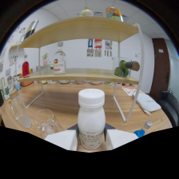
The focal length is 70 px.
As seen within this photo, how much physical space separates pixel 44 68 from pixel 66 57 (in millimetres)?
791

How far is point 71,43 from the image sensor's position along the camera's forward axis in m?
1.66

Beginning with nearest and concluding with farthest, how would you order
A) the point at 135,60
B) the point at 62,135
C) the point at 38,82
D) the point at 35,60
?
the point at 62,135
the point at 38,82
the point at 35,60
the point at 135,60

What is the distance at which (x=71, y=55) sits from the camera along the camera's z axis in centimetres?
180.5

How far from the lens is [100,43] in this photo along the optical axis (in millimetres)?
1629

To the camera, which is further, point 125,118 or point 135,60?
point 135,60

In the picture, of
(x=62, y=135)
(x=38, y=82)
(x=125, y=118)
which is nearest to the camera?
(x=62, y=135)

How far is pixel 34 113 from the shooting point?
23.1cm

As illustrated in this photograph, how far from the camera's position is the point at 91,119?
0.09 m

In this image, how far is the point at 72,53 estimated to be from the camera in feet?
5.86

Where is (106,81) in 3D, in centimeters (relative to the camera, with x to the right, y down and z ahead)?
(4.1, -2.1, 16.3)

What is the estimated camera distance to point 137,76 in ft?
6.30

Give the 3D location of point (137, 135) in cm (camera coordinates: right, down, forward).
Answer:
(11.4, 10.7, 10.5)

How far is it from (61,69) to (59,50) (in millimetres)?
57

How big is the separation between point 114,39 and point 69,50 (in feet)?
6.21

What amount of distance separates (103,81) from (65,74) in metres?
0.10

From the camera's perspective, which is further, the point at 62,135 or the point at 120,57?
the point at 120,57

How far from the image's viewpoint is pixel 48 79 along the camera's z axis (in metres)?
0.17

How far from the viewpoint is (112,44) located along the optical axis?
1.61 m

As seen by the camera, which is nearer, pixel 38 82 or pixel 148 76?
pixel 38 82

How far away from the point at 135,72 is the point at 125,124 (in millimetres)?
2270

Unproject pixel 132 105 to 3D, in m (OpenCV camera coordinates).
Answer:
(0.136, 0.047, 0.184)

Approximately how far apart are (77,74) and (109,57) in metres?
1.93
